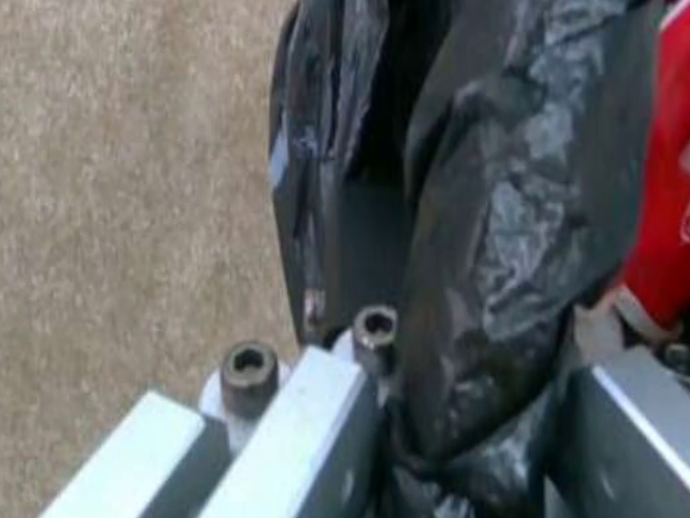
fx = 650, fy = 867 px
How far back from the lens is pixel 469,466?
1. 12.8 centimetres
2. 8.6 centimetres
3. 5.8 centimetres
2.
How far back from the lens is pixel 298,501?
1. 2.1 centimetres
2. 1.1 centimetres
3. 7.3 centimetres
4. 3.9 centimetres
3.
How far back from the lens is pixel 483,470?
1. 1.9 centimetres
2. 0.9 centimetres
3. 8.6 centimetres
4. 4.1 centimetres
3.
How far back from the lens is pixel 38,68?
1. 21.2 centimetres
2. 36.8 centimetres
2.
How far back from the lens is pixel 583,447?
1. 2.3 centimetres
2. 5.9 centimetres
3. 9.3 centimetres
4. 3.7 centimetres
3.
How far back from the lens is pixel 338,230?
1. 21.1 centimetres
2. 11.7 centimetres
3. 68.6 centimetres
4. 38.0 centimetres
2.
